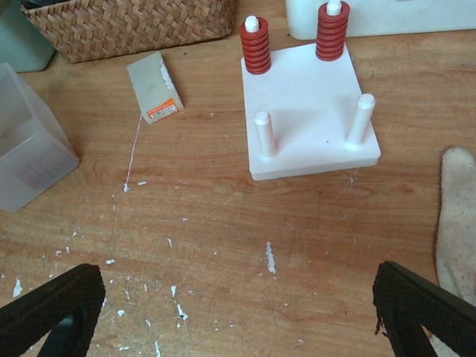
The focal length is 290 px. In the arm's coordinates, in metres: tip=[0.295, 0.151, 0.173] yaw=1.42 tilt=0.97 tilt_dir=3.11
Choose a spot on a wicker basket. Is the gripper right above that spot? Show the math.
Wicker basket: at (86, 30)
Where the gripper would land: (274, 308)
Offset right in the image ≈ -0.219 m
Offset up in the image ≈ 0.327 m
Image right, in the arm's axes = (cos(yaw), sin(yaw)) = (cos(1.42), sin(1.42)) = (0.150, 0.989)
Image up, in the arm's axes = (-sin(yaw), cos(yaw)) = (-0.989, 0.150)
Move = offset right · image right + offset up · image up = -0.219 · (0.150, 0.989) + 0.327 · (-0.989, 0.150) = (-0.356, -0.168) m
New position = tip + move = (0.295, 0.151) + (-0.356, -0.168) = (-0.061, -0.017) m
Distance to move = √((-0.356)² + (-0.168)²) = 0.394 m
Lined up (within 0.02 m)? 0.394 ≥ 0.02, so no
